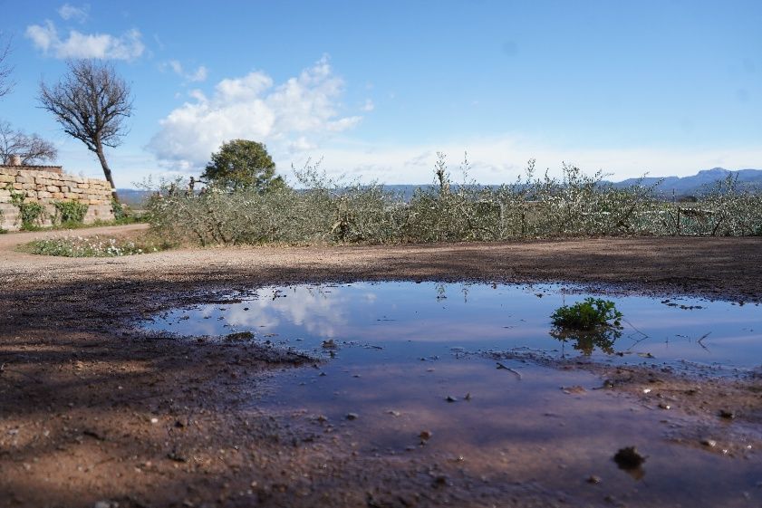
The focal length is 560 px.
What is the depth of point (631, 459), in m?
2.281
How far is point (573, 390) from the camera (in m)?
3.141
